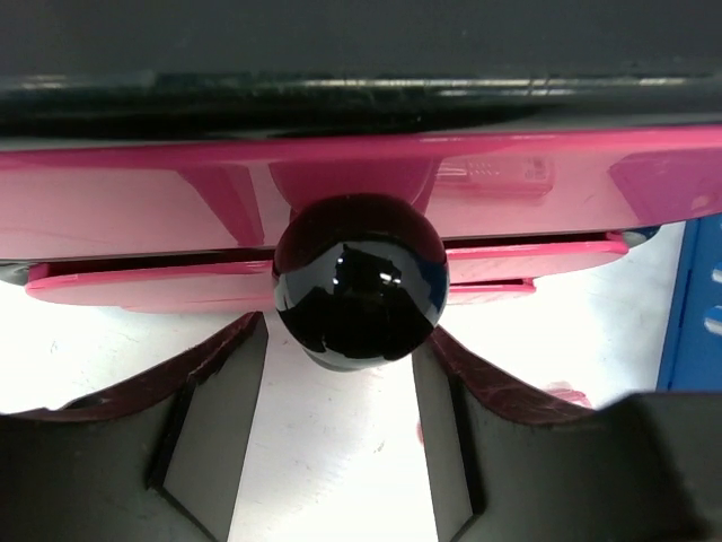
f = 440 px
(1) What distance separates the black knob seen at x=359, y=260 from the camera?
Solution: About 7.0 centimetres
(2) Judging by the image, how wide do you think the black knob seen at x=359, y=260 is?
Solution: About 3.1 centimetres
